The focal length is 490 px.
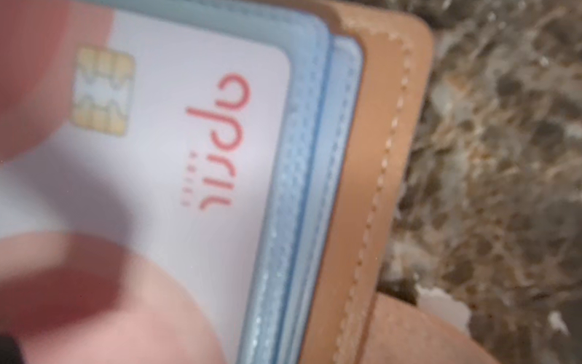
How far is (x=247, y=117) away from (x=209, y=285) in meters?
0.03

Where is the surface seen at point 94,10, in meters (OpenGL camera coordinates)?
(-0.029, 0.023, -0.074)

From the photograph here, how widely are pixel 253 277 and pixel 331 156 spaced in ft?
0.07

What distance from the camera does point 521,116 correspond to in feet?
0.26

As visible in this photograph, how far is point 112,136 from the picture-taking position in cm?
7.6

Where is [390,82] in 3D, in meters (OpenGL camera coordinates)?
(0.015, 0.014, -0.076)

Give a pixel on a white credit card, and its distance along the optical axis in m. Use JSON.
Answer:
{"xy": [122, 201], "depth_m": 0.077}

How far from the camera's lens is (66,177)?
77 millimetres

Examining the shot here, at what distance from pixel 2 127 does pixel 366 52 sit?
0.06 m

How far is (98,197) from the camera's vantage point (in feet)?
0.25

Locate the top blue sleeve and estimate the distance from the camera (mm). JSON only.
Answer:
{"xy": [298, 231], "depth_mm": 76}

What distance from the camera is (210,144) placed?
0.07 meters

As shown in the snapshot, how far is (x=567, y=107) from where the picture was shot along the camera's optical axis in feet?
0.25

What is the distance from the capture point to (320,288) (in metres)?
0.08

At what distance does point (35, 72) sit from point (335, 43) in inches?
1.80

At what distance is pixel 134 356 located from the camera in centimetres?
8.1
